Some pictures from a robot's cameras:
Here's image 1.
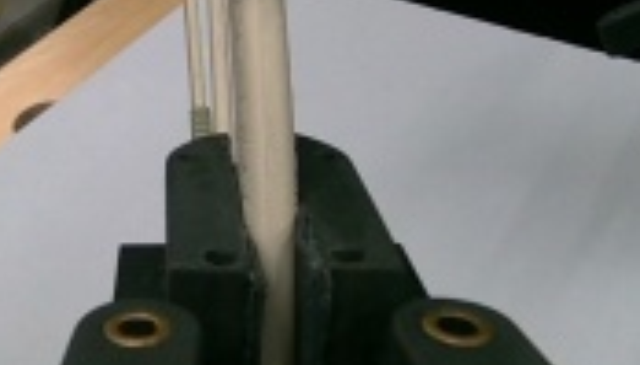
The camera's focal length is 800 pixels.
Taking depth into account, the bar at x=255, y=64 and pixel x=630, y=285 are 16.2 in apart.
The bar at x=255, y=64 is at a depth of 3.4 in.
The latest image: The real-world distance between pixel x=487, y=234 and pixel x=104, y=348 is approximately 16.9 in.
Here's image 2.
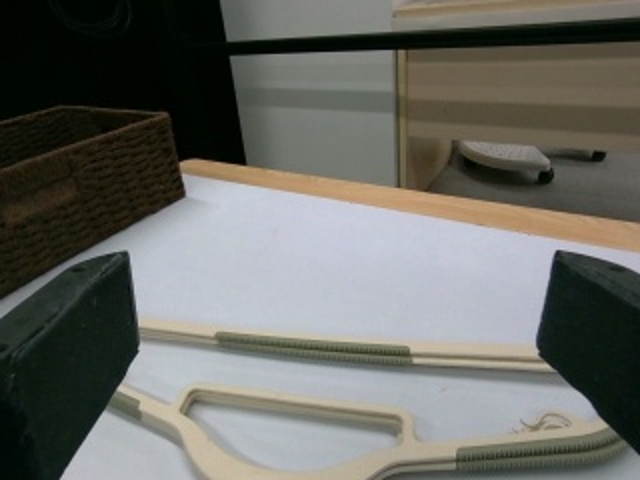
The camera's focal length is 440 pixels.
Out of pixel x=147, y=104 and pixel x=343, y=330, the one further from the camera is pixel x=147, y=104.
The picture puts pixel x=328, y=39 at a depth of 48.4 in.
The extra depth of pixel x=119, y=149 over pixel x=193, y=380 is 7.3 in.
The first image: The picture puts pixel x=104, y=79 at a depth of 23.0 in.
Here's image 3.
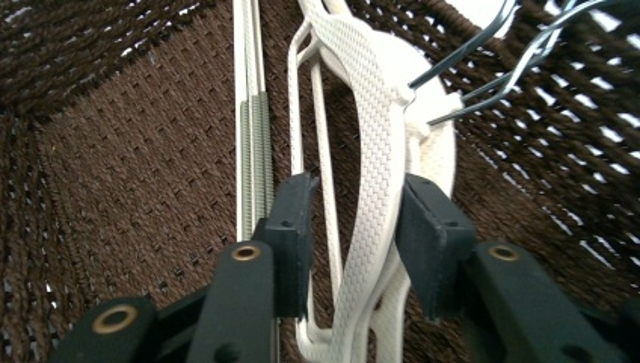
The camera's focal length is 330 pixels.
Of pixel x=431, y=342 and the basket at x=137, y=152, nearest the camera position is pixel x=431, y=342.
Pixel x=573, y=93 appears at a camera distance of 5.1 in.
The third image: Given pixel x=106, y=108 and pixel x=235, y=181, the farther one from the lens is pixel x=106, y=108.
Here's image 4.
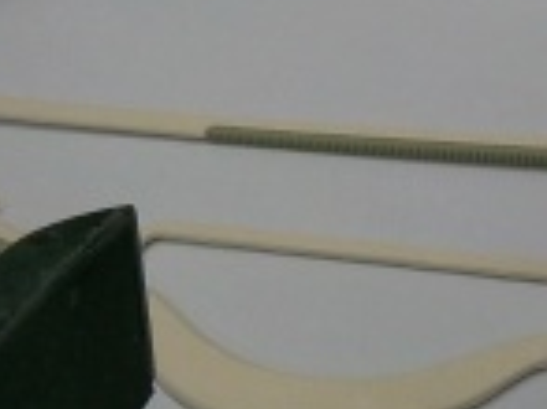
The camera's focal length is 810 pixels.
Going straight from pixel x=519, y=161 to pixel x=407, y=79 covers 2.8 in.
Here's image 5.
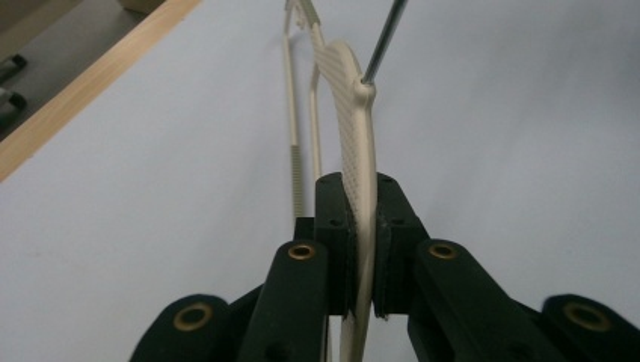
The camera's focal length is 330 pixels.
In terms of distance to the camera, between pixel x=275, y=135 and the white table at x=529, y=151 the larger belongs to pixel x=275, y=135.
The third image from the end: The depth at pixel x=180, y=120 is 9.7 in.
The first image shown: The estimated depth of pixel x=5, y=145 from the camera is 20.8 in.
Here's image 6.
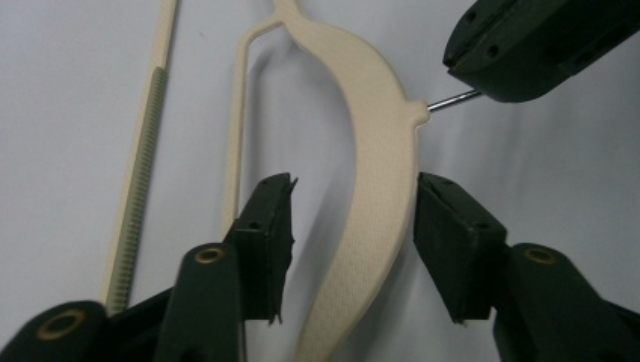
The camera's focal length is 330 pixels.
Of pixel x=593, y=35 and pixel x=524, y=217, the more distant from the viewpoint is pixel x=524, y=217.
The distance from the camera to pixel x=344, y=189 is 5.2 in.
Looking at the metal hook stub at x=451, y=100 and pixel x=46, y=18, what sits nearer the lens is the metal hook stub at x=451, y=100.
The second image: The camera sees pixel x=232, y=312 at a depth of 14.9 in.
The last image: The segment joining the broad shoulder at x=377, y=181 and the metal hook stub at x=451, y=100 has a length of 1.7 in.
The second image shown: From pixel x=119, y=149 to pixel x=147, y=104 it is 38.6 in.
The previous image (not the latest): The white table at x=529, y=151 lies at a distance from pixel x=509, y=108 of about 1.4 in.
